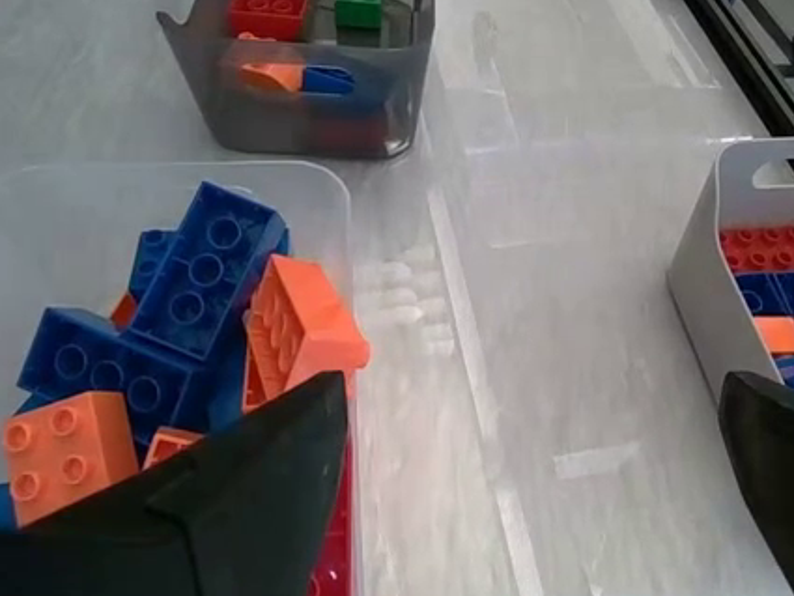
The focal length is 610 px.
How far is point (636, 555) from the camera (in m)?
0.260
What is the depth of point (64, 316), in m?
0.229
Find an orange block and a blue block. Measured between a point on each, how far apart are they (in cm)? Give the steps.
Orange block: pixel (66, 441), depth: about 19.7 cm
Blue block: pixel (232, 228), depth: about 24.1 cm
Difference across the image: about 8.4 cm
Depth difference = 24.1 - 19.7 = 4.4 cm
Distance = sqrt(difference across the image^2 + depth difference^2) = sqrt(8.4^2 + 4.4^2) = 9.5 cm
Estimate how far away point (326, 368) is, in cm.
18.8
